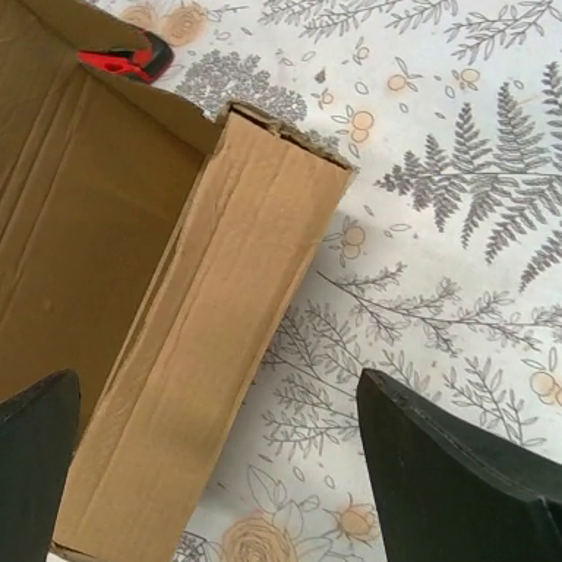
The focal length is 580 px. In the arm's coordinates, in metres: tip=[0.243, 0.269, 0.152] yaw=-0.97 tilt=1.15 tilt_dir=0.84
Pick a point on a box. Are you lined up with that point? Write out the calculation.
Box: pixel (107, 233)
Spot straight below the gripper: (361, 406)
Offset right in the picture ≈ -0.073 m
Offset up in the picture ≈ 0.066 m
Picture right, in the arm's axes = (cos(yaw), sin(yaw)) = (cos(-0.97), sin(-0.97)) = (0.565, -0.825)
Picture up, in the arm's axes = (-sin(yaw), cos(yaw)) = (0.825, 0.565)
Move = offset right · picture right + offset up · picture up = -0.073 · (0.565, -0.825) + 0.066 · (0.825, 0.565) = (0.013, 0.098) m
Target = tip + move = (0.243, 0.269) + (0.013, 0.098) = (0.256, 0.367) m
Distance to move = √(0.013² + 0.098²) = 0.099 m
Lined up (within 0.02 m)? 0.099 ≥ 0.02, so no
